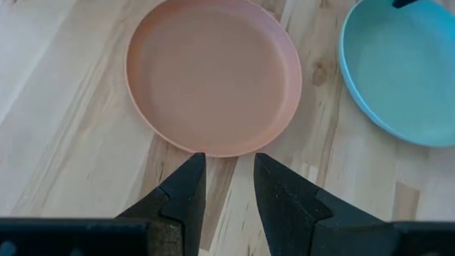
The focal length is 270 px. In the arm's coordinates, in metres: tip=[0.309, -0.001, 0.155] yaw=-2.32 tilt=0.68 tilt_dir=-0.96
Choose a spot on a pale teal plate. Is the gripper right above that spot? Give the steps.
Pale teal plate: at (408, 47)
Where the gripper would land: (191, 190)
Gap right in the image ≈ 0.287 m
Gap up in the image ≈ 0.186 m
Image right, in the arm's axes = (cos(yaw), sin(yaw)) = (cos(-2.32), sin(-2.32)) = (-0.681, -0.732)
Image up, in the arm's axes = (-sin(yaw), cos(yaw)) = (0.732, -0.681)
Move = gap right · image right + gap up · image up = 0.287 · (-0.681, -0.732) + 0.186 · (0.732, -0.681) = (-0.059, -0.337) m
New position = tip + move = (0.309, -0.001) + (-0.059, -0.337) = (0.250, -0.338) m
Distance to move = √((-0.059)² + (-0.337)²) = 0.342 m
Lined up (within 0.02 m)? 0.342 ≥ 0.02, so no
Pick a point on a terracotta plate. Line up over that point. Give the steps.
Terracotta plate: at (213, 66)
Where the gripper would land: (191, 190)
Gap right in the image ≈ 0.021 m
Gap up in the image ≈ 0.134 m
Image right, in the arm's axes = (cos(yaw), sin(yaw)) = (cos(-2.32), sin(-2.32)) = (-0.681, -0.732)
Image up, in the arm's axes = (-sin(yaw), cos(yaw)) = (0.732, -0.681)
Move = gap right · image right + gap up · image up = 0.021 · (-0.681, -0.732) + 0.134 · (0.732, -0.681) = (0.084, -0.107) m
New position = tip + move = (0.309, -0.001) + (0.084, -0.107) = (0.393, -0.108) m
Distance to move = √(0.084² + (-0.107)²) = 0.136 m
Already lined up (within 0.02 m)? 0.136 ≥ 0.02, so no
